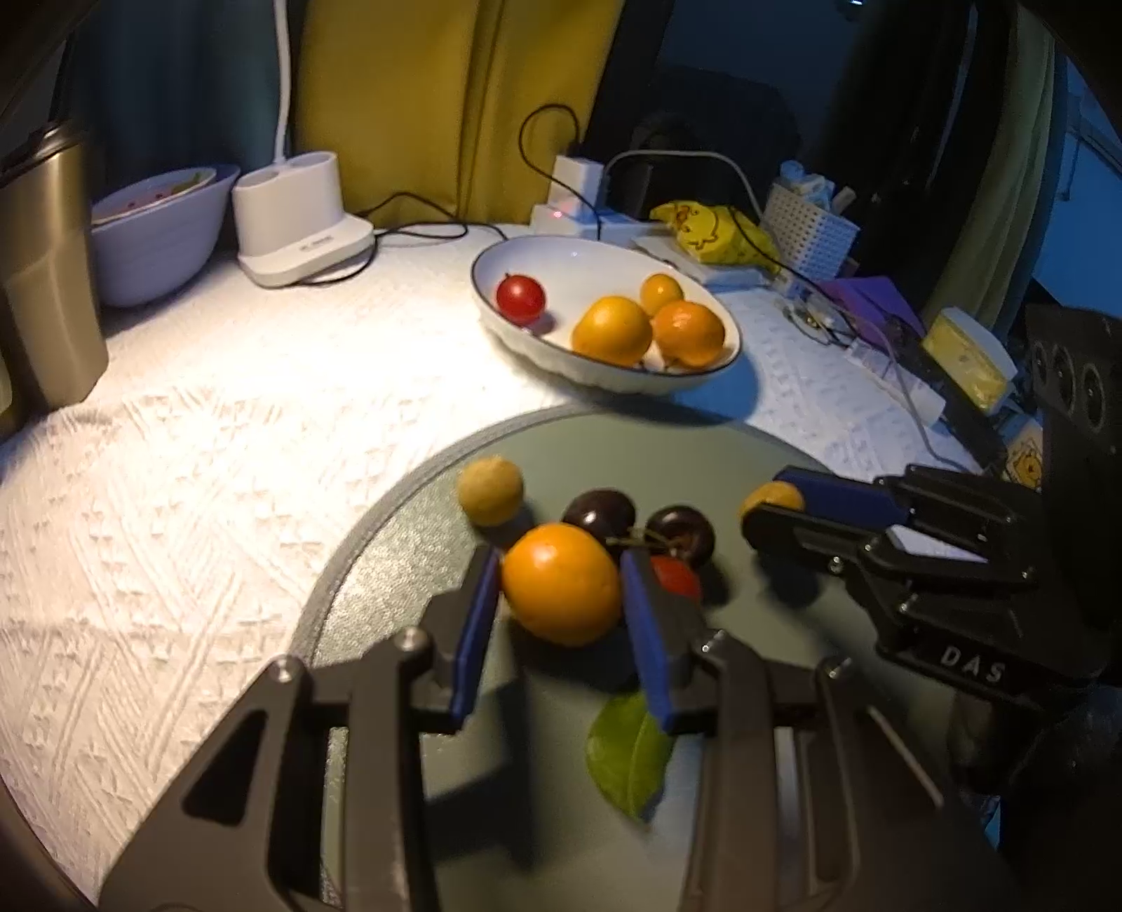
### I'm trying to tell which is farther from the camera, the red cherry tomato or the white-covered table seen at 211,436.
the white-covered table

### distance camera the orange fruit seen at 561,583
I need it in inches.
~4.3 inches

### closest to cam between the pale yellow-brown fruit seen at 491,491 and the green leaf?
the green leaf

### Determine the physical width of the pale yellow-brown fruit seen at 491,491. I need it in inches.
~0.9 inches

